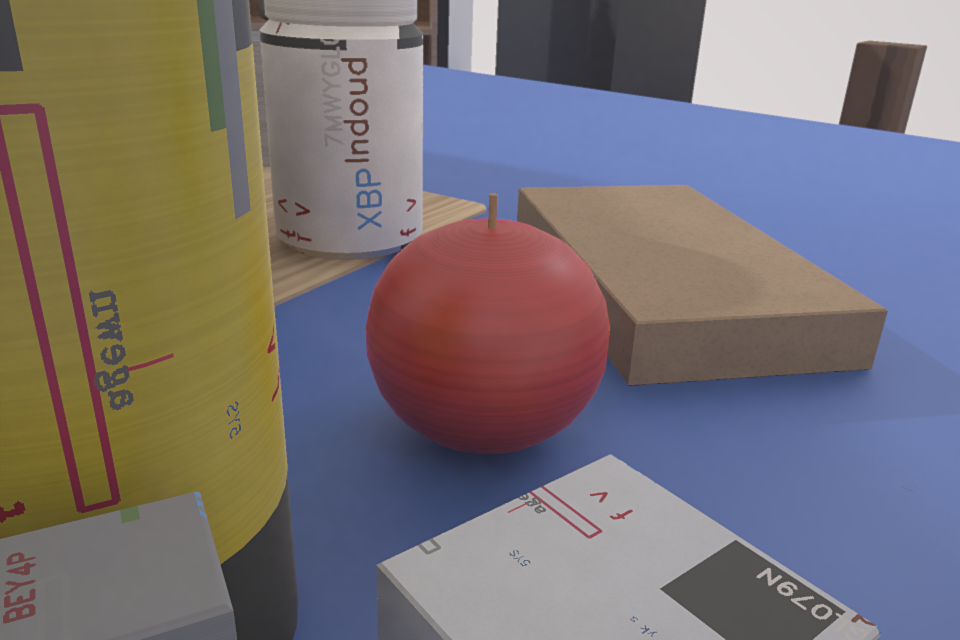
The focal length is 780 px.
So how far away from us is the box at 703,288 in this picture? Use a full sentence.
In camera coordinates, the box at 703,288 has a depth of 31.2 centimeters.
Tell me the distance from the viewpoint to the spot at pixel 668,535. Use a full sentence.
The image puts the spot at pixel 668,535 at a depth of 17.5 centimeters.
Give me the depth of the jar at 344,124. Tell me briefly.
The jar at 344,124 is at a depth of 36.3 centimeters.
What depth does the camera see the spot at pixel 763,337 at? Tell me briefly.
The depth of the spot at pixel 763,337 is 29.4 centimeters.
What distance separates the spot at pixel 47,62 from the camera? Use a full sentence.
From where the picture was taken, the spot at pixel 47,62 is about 9.8 centimeters away.
